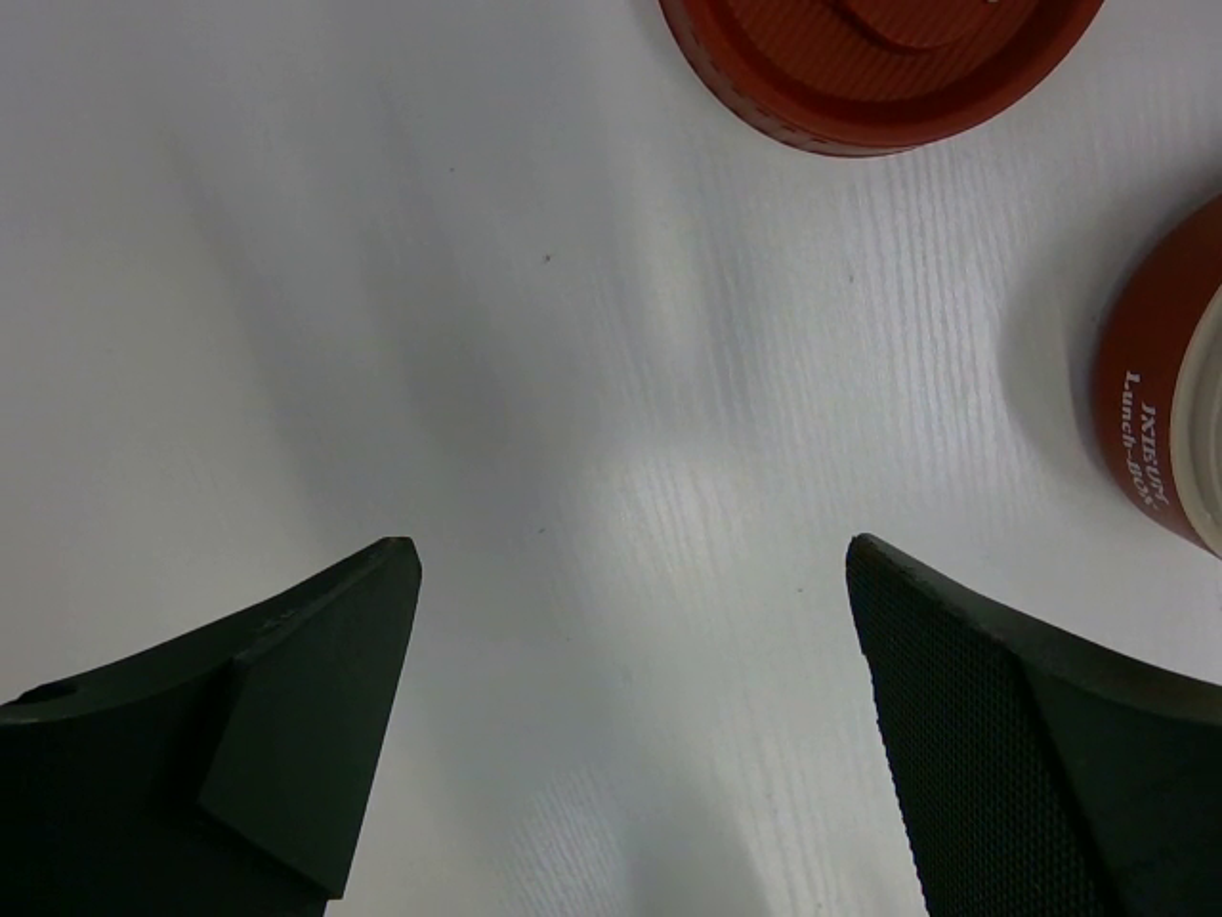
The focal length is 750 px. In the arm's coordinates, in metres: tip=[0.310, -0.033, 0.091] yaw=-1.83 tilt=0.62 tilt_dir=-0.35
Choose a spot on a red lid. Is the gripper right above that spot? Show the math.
Red lid: at (842, 77)
Going straight down, the gripper lands at: (612, 460)
Offset right in the image ≈ 0.058 m
Offset up in the image ≈ 0.102 m
Image right, in the arm's axes = (cos(yaw), sin(yaw)) = (cos(-1.83), sin(-1.83)) = (-0.256, -0.967)
Image up, in the arm's axes = (-sin(yaw), cos(yaw)) = (0.967, -0.256)
Move = offset right · image right + offset up · image up = 0.058 · (-0.256, -0.967) + 0.102 · (0.967, -0.256) = (0.084, -0.082) m
Goal = tip + move = (0.310, -0.033) + (0.084, -0.082) = (0.394, -0.115) m
Length of the move = √(0.084² + (-0.082)²) = 0.117 m
Lined up (within 0.02 m)? 0.117 ≥ 0.02, so no
